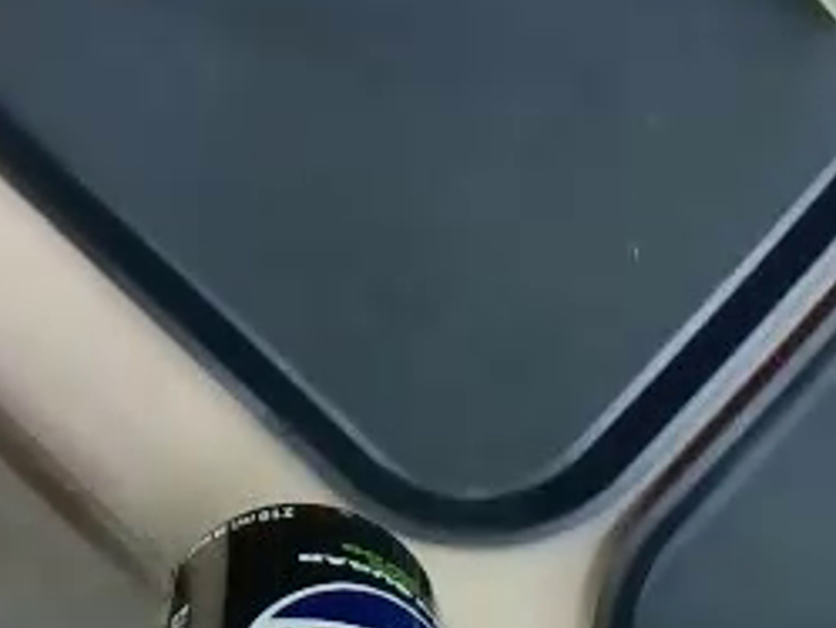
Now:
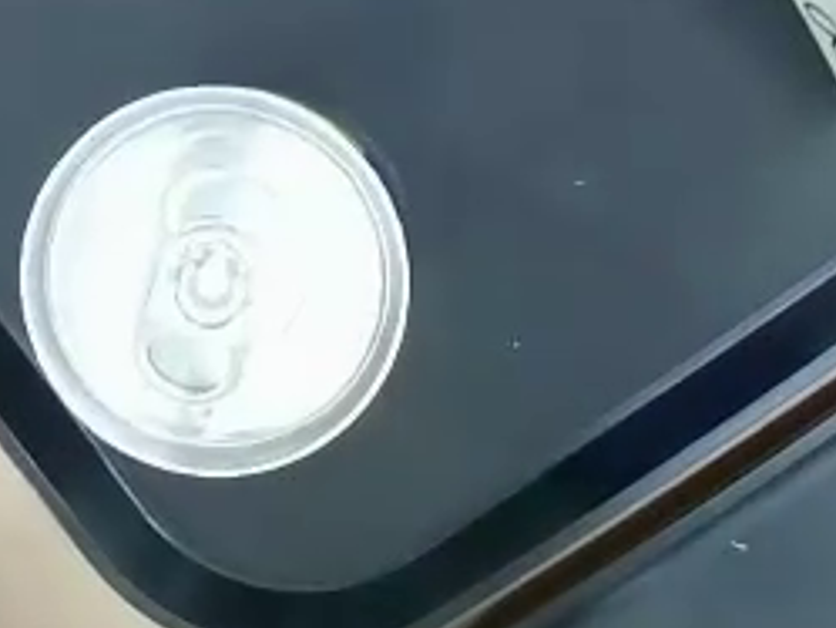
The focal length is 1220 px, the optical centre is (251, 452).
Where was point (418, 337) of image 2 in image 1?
[558, 261]
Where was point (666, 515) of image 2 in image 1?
[778, 365]
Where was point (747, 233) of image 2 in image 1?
[783, 130]
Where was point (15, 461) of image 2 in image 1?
[258, 426]
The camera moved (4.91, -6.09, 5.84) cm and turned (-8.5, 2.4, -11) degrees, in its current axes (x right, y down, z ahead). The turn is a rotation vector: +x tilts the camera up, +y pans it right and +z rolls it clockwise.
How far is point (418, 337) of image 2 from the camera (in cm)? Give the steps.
Match in image 1: (558, 261)
Lens distortion: too large to triangulate
Estimated depth ≈ 26.9 cm
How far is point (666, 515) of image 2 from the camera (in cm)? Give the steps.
Match in image 1: (778, 365)
Lens distortion: too large to triangulate
Estimated depth ≈ 27.7 cm
